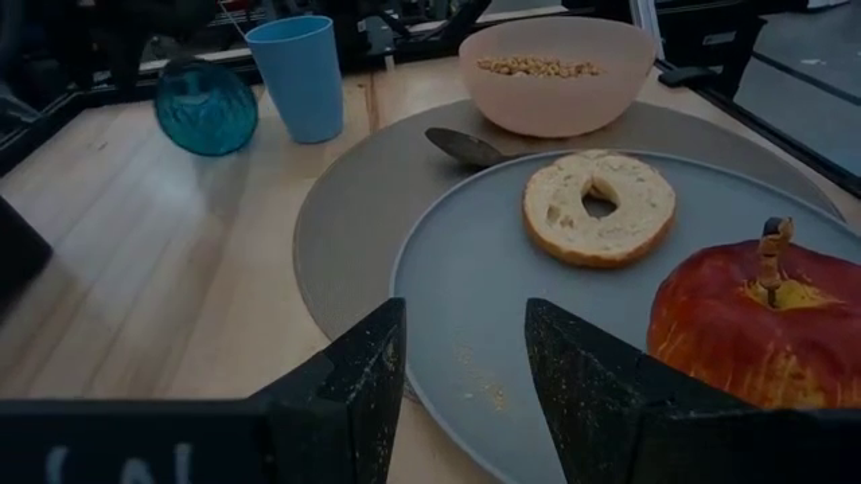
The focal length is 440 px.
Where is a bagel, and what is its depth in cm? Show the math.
Position in the image: (587, 241)
Endpoints: (522, 209), (674, 209)
Size in pixels = 674 - 522 = 152 px
True size ≈ 9.4 cm
Depth = focal length * true size / size in pixels = 440 * 9.4 / 152 = 27.2 cm
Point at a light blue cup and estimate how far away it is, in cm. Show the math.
Position in the image: (291, 45)
Endpoints: (266, 86), (339, 74)
Size in pixels = sqrt((339 - 266)^2 + (86 - 74)^2) = 74 px
True size ≈ 6.7 cm
Depth = focal length * true size / size in pixels = 440 * 6.7 / 74 = 39.8 cm
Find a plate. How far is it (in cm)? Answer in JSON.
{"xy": [471, 266], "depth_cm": 27.1}
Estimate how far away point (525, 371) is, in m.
0.214
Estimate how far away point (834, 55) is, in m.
2.600
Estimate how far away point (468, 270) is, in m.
0.269
